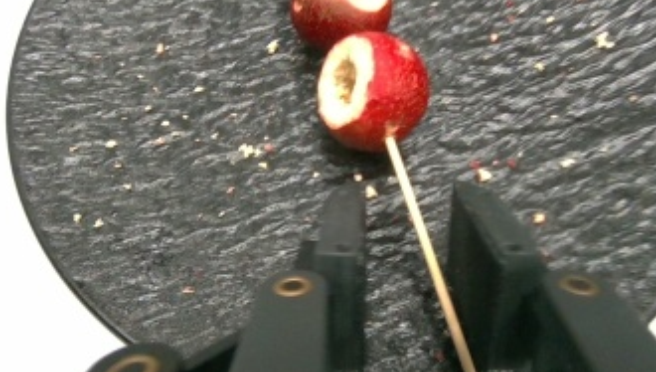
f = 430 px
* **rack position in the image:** rack not visible
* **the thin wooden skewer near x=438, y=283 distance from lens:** 9.2 centimeters
